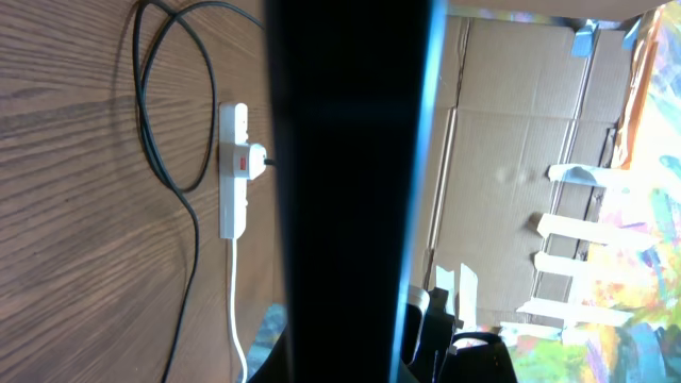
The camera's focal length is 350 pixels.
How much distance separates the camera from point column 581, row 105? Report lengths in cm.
87.2cm
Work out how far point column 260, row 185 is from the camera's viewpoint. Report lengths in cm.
75.3cm
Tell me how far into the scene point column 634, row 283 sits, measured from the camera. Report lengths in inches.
38.8in
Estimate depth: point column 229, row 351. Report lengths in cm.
63.2cm
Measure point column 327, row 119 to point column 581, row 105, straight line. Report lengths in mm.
1051mm
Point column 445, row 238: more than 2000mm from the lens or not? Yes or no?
No
